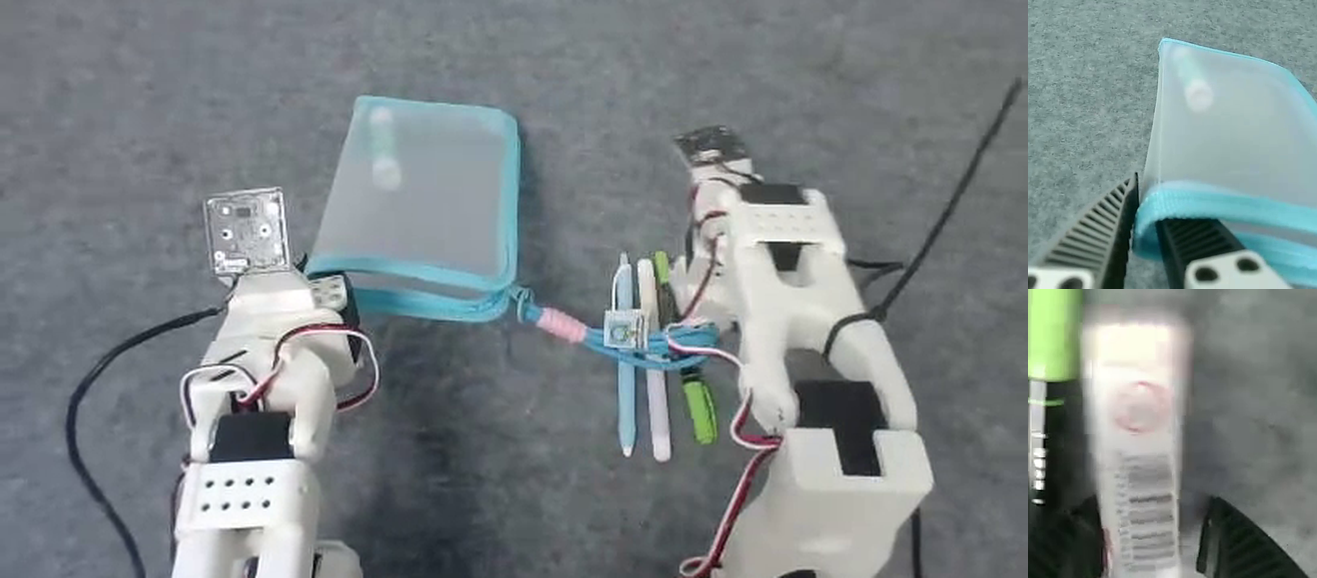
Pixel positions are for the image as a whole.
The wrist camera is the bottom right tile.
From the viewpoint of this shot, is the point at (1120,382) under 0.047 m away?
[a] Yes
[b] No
b
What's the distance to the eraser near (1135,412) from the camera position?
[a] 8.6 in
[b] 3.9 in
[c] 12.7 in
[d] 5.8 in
b
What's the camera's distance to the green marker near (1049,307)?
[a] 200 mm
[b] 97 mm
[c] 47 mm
b
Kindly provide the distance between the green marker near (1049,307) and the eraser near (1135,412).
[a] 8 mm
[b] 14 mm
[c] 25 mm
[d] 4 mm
c
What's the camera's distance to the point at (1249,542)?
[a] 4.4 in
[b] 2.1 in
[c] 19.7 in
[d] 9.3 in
a
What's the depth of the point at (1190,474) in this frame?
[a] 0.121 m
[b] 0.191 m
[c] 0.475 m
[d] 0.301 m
a
